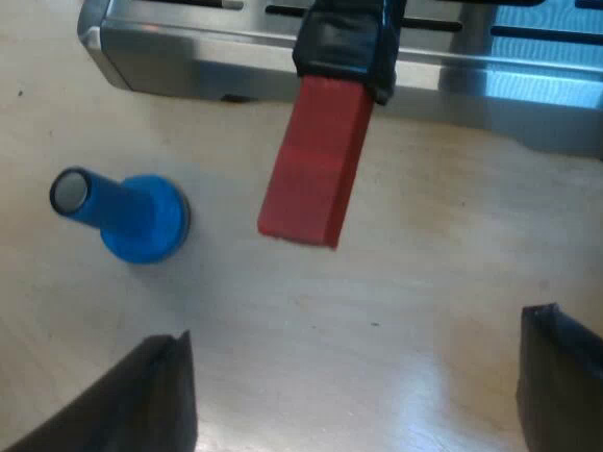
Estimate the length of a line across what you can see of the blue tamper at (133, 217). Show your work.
Actual span ≈ 7.4 cm
Opposite edges: (53, 209), (189, 224)
Span in the image = √((189 − 53)² + (224 − 209)²) = 137 px
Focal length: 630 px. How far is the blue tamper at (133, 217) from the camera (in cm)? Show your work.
Depth = focal length × actual span / span in the image = 630 × 7.4 / 137 = 34.0 cm
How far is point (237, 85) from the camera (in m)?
0.339
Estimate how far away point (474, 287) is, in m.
0.317
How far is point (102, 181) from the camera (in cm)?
31.6
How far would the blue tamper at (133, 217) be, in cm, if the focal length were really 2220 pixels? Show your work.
Depth = focal length × actual span / span in the image = 2220 × 7.4 / 137 = 119.9 cm
